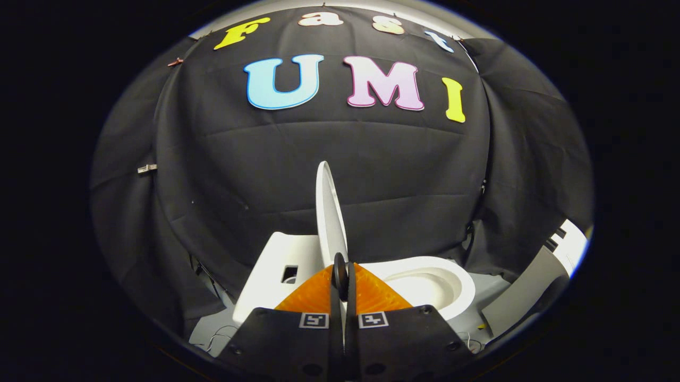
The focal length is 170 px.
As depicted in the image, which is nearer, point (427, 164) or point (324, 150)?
point (324, 150)

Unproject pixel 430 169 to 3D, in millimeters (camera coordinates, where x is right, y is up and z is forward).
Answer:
(427, 162, 780)

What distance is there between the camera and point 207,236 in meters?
0.66

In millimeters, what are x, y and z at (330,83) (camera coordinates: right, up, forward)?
(-57, 524, 550)

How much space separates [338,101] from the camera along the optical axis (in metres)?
0.59

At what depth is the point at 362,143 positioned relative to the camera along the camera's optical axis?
0.67m

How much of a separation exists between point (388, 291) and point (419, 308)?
32mm

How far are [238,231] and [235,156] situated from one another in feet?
1.28

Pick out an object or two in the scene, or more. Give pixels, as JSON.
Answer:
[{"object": "grey panel", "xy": [523, 294]}, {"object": "white floor", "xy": [486, 297]}]

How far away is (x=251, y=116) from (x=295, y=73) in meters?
0.27

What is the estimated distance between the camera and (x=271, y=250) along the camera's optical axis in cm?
42.1

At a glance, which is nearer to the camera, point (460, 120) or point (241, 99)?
point (241, 99)

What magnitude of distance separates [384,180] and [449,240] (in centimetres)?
74.4

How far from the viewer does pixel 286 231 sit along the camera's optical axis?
73.1 centimetres

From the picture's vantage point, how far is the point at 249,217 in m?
0.68

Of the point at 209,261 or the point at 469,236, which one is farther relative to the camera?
the point at 469,236

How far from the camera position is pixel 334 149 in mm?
659

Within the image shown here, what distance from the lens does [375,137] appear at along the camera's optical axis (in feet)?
2.22
